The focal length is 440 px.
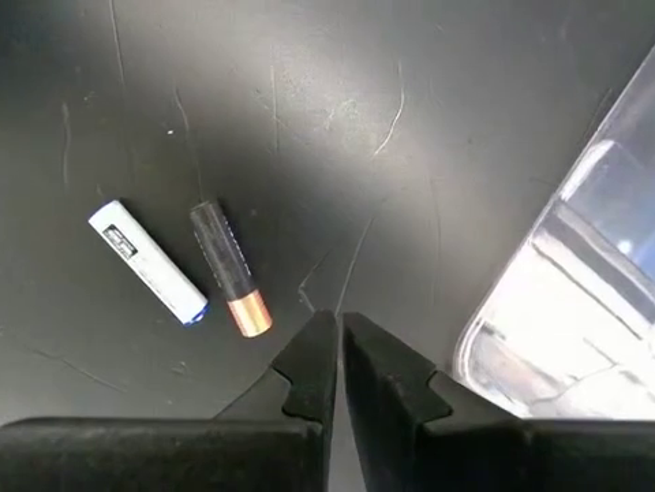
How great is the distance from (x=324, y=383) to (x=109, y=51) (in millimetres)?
115

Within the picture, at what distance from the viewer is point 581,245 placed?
0.161 meters

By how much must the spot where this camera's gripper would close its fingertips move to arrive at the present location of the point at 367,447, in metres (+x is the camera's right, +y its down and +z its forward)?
(0.005, 0.014, -0.034)

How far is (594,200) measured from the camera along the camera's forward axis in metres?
0.157

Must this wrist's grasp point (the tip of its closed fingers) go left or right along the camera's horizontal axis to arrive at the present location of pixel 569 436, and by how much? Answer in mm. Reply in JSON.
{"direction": "right", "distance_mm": 17}

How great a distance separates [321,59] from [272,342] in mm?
93

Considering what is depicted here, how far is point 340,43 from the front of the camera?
0.133 metres

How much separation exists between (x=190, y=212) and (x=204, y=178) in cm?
1.2

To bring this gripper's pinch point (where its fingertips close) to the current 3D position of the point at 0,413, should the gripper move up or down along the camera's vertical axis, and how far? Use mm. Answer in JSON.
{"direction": "down", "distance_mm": 38}

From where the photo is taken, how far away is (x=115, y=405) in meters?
0.149

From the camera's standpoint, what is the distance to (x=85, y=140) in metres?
0.129

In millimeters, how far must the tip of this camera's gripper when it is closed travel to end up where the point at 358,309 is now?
45

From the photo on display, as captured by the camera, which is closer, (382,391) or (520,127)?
(382,391)

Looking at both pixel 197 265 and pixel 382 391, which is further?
pixel 197 265

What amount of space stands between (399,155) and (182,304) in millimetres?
83

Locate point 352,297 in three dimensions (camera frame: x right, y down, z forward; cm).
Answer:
(0.8, 1.8, 15.3)

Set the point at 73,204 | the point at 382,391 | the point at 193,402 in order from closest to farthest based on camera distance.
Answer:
the point at 382,391 → the point at 73,204 → the point at 193,402

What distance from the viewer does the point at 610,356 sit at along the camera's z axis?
173mm

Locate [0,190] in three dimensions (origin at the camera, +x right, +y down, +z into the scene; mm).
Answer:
(-101, -17, 128)

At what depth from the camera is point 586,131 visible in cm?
15.1

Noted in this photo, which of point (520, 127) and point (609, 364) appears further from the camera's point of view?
point (609, 364)

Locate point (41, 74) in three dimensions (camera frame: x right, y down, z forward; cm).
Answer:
(-8.4, -5.0, 12.3)

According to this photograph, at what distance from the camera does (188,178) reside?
0.444 ft

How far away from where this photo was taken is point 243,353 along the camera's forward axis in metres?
0.151

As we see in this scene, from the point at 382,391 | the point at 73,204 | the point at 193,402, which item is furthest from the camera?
the point at 193,402

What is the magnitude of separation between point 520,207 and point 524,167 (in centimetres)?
1.3

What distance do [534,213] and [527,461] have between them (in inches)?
5.28
